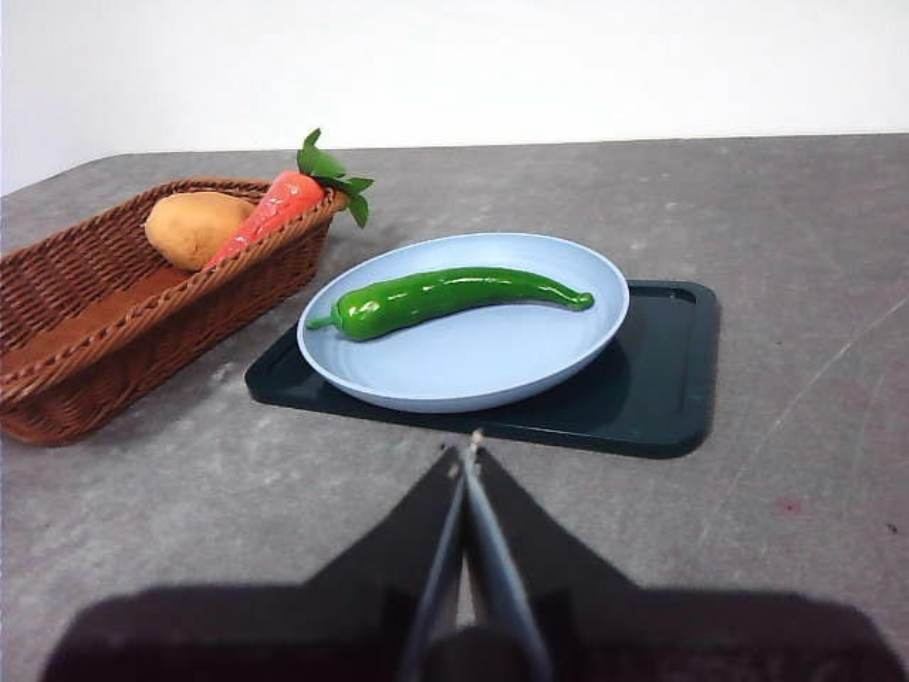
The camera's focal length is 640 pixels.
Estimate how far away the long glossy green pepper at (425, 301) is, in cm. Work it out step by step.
Real size ≈ 14.6 cm
Opposite edges: (330, 314), (559, 283)
Apparent size = √((559 − 330)² + (314 − 283)²) = 231 px
Depth = focal length × real size / apparent size = 640 × 14.6 / 231 = 40.5 cm
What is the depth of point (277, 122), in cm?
84.3
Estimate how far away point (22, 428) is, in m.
0.339
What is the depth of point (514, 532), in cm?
9.2
